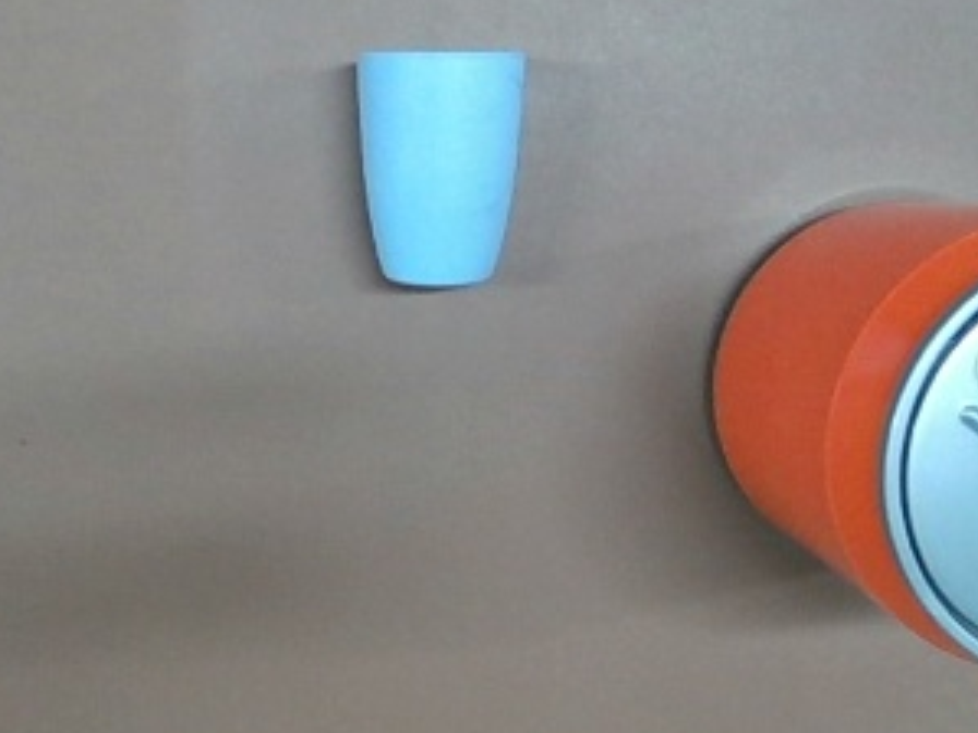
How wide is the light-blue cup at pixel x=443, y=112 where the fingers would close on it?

Around 6.9 cm across.

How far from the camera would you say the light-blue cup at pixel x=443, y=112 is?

55.7 cm, roughly.

